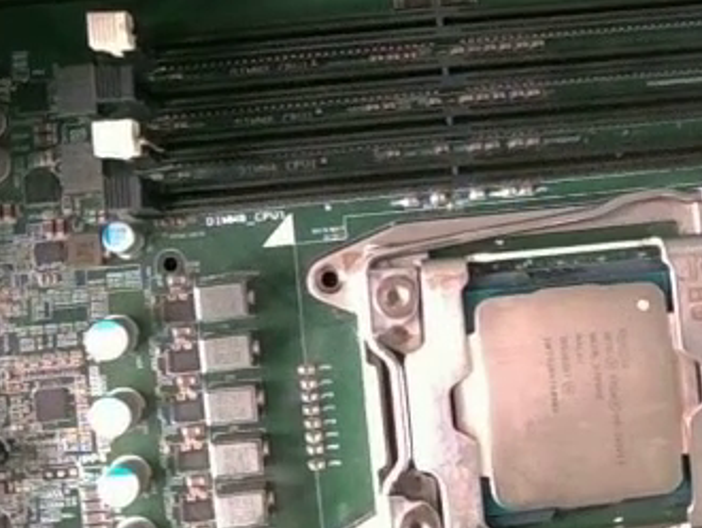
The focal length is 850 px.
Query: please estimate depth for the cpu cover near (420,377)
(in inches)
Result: Looks like 6.6 in.
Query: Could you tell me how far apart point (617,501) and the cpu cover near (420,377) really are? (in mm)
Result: The distance is about 47 mm.
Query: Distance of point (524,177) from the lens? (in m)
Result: It's about 0.172 m away.
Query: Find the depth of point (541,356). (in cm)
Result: It's about 16.5 cm away.
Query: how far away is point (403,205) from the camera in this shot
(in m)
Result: It's about 0.173 m away.
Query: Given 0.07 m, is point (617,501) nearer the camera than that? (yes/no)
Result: No.
